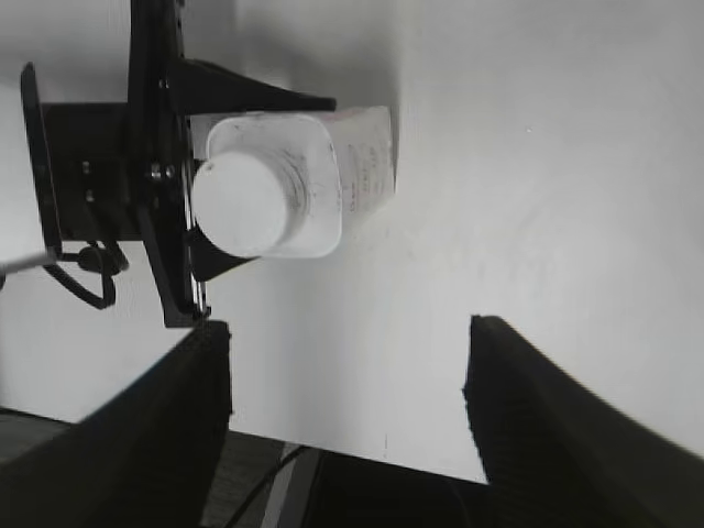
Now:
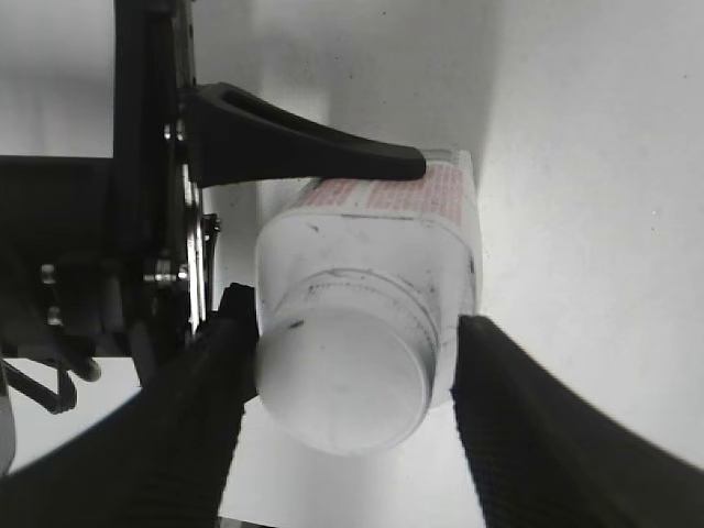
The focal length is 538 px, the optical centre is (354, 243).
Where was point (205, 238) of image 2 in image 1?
[193, 168]
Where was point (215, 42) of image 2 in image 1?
[213, 43]
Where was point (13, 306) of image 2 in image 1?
[66, 190]
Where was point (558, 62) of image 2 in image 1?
[442, 35]
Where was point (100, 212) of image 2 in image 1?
[118, 133]
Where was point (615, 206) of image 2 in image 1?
[499, 141]
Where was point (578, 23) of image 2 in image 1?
[451, 5]
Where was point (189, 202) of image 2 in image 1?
[180, 139]
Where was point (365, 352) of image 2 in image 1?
[245, 178]
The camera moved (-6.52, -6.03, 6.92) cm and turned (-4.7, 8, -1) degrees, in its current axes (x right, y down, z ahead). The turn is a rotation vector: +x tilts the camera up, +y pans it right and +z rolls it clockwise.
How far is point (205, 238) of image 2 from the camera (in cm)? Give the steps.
Match in image 1: (193, 168)
Lens distortion: small
Without the rotation = (193, 168) rotated by (4.7, -8, 1) degrees = (105, 113)
Disparity in y = 113 − 238 = -125 px
Pixels from centre = 113 − 243 = -130 px
Depth = (focal length × move down − pixels from centre × move ahead) ÷ disparity = (538 × (-6.03) − (-130) × 6.92) ÷ (-125) = (-3244.14 − (-899.6)) ÷ (-125) = -2344.54 ÷ (-125) = 18.8 cm
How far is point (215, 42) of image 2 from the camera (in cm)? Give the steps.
Match in image 1: (213, 43)
Lens distortion: small
Without the rotation = (213, 43) rotated by (4.7, -8, 1) degrees = (126, -24)
Disparity in x = 126 − 215 = -89 px
Pixels from centre = 126 − 354 = -228 px
Depth = (focal length × move right − pixels from centre × move ahead) ÷ disparity = (538 × (-6.52) − (-228) × 6.92) ÷ (-89) = (-3507.76 − (-1577.76)) ÷ (-89) = -1930 ÷ (-89) = 21.7 cm
